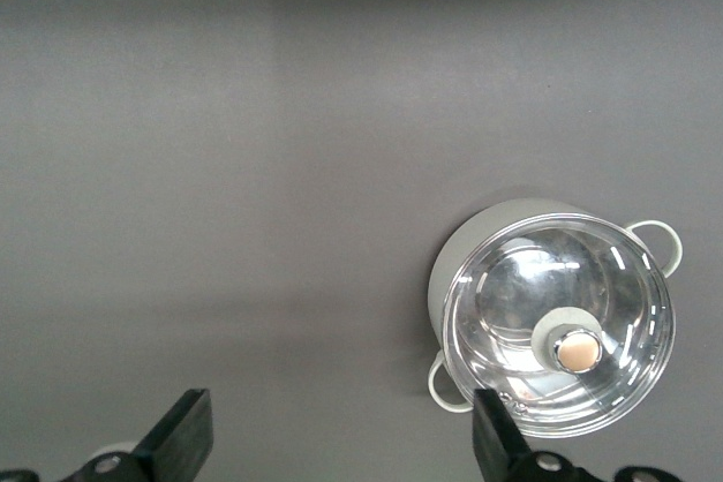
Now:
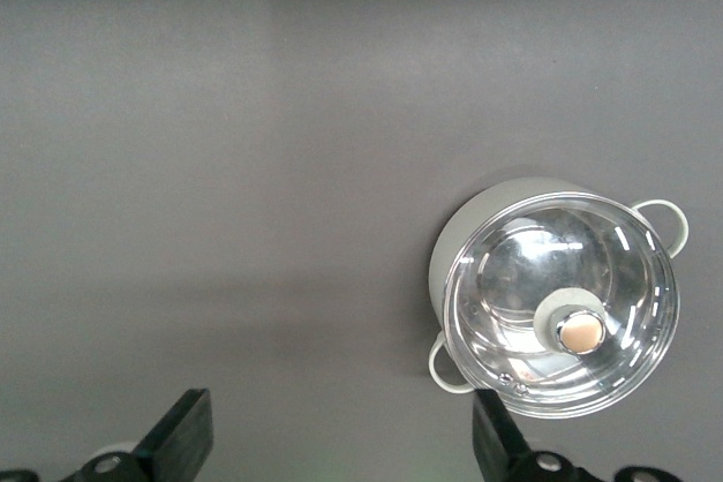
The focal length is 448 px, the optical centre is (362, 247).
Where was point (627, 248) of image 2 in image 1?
[623, 267]
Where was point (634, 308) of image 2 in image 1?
[631, 327]
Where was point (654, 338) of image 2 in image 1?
[652, 356]
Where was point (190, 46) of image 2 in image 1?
[196, 71]
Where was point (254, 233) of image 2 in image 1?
[255, 252]
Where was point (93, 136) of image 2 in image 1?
[100, 157]
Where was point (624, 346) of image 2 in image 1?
[622, 365]
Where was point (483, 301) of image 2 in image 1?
[482, 320]
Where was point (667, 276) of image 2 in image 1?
[662, 295]
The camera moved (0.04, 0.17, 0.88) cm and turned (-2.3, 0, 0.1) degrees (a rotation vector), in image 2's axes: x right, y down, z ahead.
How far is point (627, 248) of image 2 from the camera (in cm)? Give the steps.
In image 1: (623, 267)
Lens distortion: small
With the camera's turn undone = (623, 267) rotated by (2.3, 0, -0.1) degrees = (623, 249)
Disparity in x = 623 − 627 = -4 px, too small to triangulate
Depth by eye ≈ 50.3 cm
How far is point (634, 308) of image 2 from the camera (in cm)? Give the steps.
In image 1: (631, 327)
Lens distortion: small
With the camera's turn undone = (631, 327) rotated by (2.3, 0, -0.1) degrees = (629, 308)
Disparity in x = 629 − 634 = -5 px, too small to triangulate
Depth by eye ≈ 51.6 cm
